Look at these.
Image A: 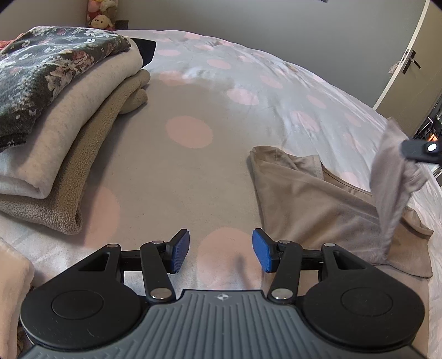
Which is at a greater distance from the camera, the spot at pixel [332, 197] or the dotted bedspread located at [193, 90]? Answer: dotted bedspread located at [193, 90]
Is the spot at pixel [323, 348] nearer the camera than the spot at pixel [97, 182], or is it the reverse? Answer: spot at pixel [323, 348]
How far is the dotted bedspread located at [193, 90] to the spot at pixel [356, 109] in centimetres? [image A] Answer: 69.5
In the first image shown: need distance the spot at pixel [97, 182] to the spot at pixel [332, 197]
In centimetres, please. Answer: 30.6
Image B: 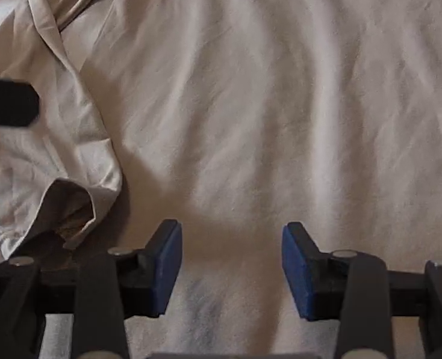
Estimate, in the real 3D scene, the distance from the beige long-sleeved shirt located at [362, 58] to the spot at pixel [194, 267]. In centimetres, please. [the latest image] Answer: 15.0
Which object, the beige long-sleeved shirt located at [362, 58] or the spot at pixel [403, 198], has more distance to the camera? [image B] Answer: beige long-sleeved shirt located at [362, 58]
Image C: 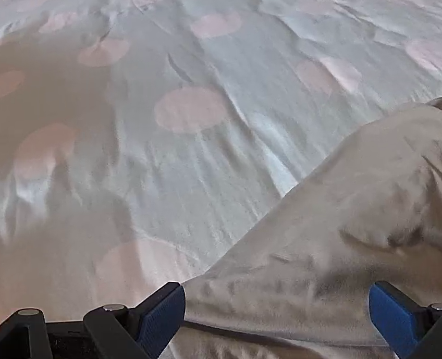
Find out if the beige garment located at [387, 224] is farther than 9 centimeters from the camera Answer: Yes
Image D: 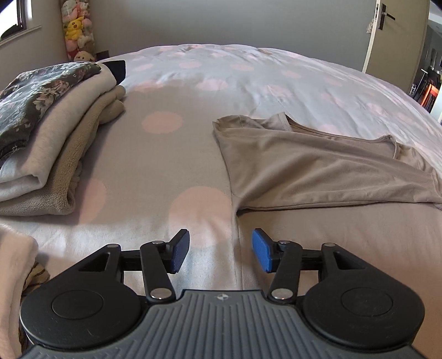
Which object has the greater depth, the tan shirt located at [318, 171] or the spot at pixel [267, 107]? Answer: spot at pixel [267, 107]
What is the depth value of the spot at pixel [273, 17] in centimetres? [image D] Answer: 117.7
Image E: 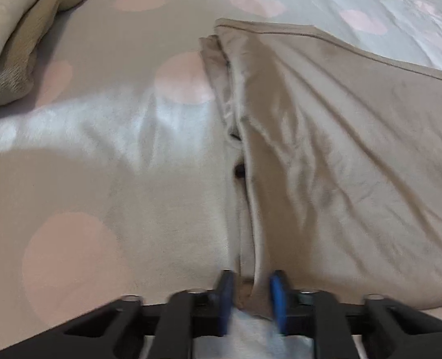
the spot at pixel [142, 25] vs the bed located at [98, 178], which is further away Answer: spot at pixel [142, 25]
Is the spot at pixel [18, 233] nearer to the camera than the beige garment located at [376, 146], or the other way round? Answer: spot at pixel [18, 233]
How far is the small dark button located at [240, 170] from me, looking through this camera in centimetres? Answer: 19.1
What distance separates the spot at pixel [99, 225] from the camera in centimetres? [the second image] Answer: 21.7
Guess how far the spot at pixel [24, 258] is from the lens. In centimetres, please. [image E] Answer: 16.0
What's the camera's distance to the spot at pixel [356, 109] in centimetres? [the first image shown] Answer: 67.4
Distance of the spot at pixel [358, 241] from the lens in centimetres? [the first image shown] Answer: 23.5
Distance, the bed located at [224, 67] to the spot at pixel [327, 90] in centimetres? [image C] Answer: 11.6
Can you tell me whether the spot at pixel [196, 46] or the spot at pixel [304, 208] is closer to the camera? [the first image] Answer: spot at pixel [304, 208]
